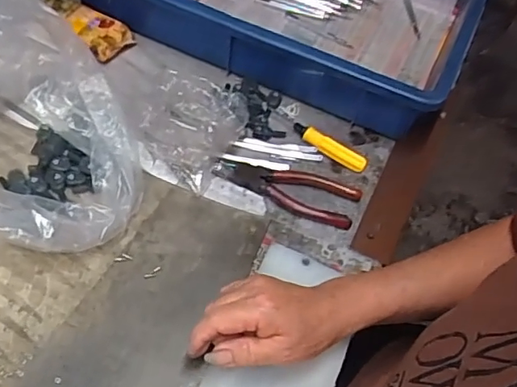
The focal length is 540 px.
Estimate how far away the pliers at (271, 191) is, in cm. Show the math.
Edges: (218, 176), (347, 216)
Real size parallel to the image plane: about 13.1 cm
Size in the image = sqrt((347 - 218)^2 + (216 - 176)^2) = 135 px
Distance from the camera = focal length * real size / size in the image = 540 * 13.1 / 135 = 52.4 cm
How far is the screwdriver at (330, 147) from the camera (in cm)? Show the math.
Edges: (293, 126), (365, 168)
Real size parallel to the image plane: about 8.5 cm
Size in the image = sqrt((365 - 293)^2 + (168 - 126)^2) = 83 px
Distance from the camera = focal length * real size / size in the image = 540 * 8.5 / 83 = 55.3 cm
